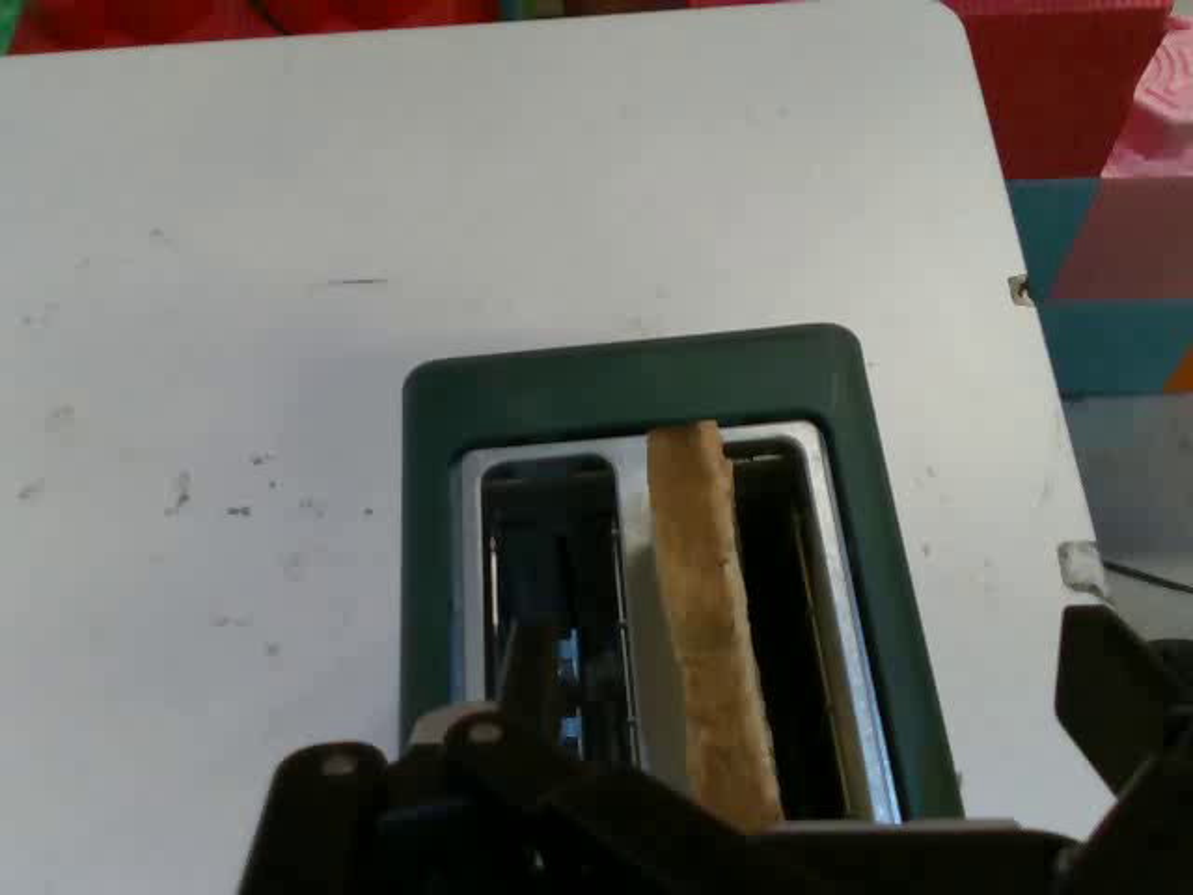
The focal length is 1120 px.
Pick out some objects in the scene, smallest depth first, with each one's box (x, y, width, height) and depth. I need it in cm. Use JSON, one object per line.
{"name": "bread slice", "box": [649, 421, 134, 412], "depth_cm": 20.9}
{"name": "red plastic object", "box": [945, 0, 226, 179], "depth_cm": 80.7}

